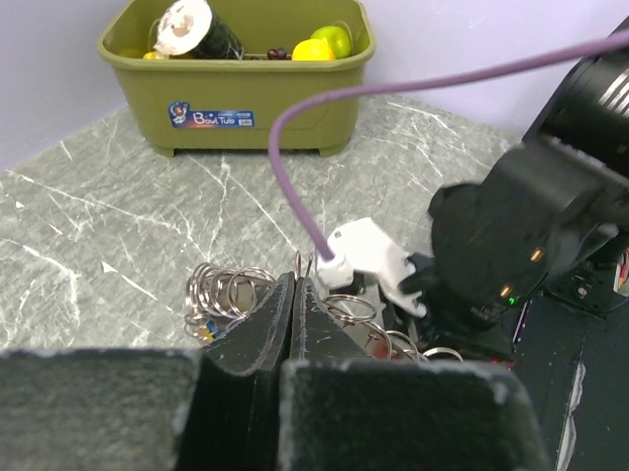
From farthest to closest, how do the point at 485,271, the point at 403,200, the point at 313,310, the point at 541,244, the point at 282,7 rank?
the point at 282,7, the point at 403,200, the point at 485,271, the point at 541,244, the point at 313,310

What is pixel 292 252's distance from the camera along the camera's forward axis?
0.51m

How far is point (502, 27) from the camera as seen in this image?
66.2 centimetres

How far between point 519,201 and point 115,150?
64.3 cm

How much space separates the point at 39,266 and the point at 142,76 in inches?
10.83

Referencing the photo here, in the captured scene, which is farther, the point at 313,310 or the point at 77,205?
the point at 77,205

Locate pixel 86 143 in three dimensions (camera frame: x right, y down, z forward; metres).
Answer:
(-0.381, -0.153, 0.654)

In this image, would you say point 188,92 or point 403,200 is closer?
point 188,92

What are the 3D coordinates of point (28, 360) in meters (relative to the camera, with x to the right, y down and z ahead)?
(-0.025, 0.011, 0.034)

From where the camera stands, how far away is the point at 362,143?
2.213ft

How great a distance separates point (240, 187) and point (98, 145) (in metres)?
0.27

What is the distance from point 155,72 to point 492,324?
48.6 centimetres

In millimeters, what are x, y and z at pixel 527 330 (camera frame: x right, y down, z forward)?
(241, 107, 444)

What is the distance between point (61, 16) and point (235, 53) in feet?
0.85

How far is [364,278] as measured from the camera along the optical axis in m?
0.26

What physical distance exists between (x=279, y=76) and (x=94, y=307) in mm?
363

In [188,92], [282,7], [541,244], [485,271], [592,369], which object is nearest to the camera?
[541,244]

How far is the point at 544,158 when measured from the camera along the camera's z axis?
0.569ft

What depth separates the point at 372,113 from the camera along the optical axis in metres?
0.74

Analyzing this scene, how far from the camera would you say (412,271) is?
27.9 cm

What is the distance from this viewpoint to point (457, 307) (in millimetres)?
265

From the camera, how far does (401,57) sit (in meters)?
0.79
